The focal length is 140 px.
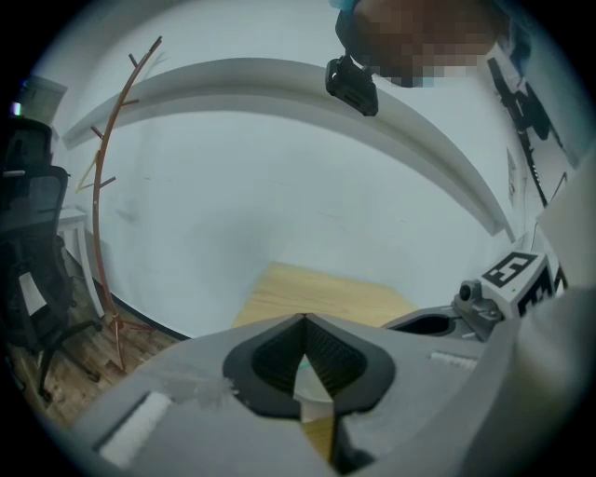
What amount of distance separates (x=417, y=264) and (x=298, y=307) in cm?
72.1

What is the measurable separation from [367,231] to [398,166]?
0.335 m

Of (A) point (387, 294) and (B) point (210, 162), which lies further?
(A) point (387, 294)

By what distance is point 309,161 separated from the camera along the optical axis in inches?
19.29

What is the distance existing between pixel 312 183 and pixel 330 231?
0.652 feet

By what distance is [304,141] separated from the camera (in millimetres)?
471

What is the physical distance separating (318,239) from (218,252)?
421mm

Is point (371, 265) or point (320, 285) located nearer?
point (320, 285)

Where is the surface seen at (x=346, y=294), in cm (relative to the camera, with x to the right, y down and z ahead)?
(15.7, 18.3, 44.2)

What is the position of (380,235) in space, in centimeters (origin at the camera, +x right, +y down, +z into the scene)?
(35.7, -2.3, 57.7)

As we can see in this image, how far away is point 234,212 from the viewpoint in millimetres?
514

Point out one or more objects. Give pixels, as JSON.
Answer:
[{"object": "cup", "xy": [312, 392]}]

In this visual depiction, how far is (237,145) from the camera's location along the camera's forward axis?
456mm

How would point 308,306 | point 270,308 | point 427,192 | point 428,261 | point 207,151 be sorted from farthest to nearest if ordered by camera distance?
point 428,261
point 427,192
point 207,151
point 308,306
point 270,308

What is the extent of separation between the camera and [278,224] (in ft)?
1.759

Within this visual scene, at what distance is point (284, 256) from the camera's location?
0.567 m

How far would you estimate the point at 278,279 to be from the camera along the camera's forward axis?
17.02 inches

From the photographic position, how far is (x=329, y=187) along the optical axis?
517 millimetres
